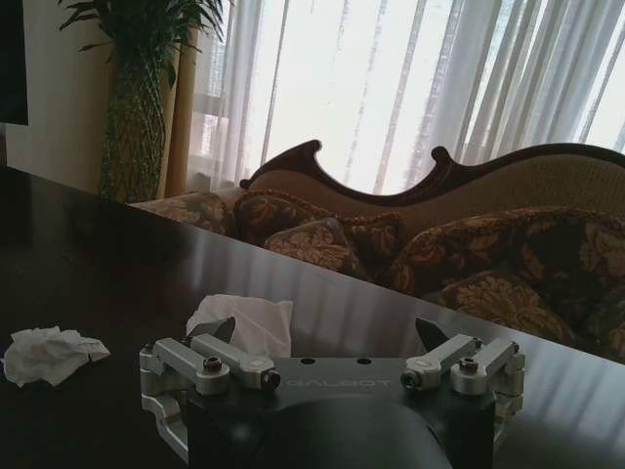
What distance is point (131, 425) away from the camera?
216mm

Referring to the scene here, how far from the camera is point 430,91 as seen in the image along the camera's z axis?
6.686ft

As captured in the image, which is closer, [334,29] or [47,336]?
[47,336]

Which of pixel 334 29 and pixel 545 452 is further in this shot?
pixel 334 29

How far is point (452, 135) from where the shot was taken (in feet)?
6.719

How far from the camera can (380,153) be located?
2199mm

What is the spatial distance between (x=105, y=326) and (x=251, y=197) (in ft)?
4.422

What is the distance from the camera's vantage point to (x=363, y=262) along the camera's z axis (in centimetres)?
146.9

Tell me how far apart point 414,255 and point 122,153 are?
1.628 meters

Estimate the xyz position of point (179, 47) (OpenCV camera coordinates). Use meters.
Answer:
(-0.799, -1.176, 2.350)

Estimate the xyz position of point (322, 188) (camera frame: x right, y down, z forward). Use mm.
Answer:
(66, -219, 1719)

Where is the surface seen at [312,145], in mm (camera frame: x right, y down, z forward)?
(18, -419, 1746)

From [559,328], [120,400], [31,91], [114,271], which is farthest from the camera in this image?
[31,91]

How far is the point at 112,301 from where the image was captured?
339 millimetres

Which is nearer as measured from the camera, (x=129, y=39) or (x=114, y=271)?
(x=114, y=271)

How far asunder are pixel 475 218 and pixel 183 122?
1.983 meters

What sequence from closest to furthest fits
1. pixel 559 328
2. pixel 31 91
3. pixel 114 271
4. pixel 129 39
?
pixel 114 271 < pixel 559 328 < pixel 129 39 < pixel 31 91

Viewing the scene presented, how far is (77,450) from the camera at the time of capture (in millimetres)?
196

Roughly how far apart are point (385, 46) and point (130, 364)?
2.198 m

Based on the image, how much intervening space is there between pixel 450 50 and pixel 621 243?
1.301 m

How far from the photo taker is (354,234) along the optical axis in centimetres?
149.0

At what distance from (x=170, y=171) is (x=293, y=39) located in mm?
1201

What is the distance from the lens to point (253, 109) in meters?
2.419
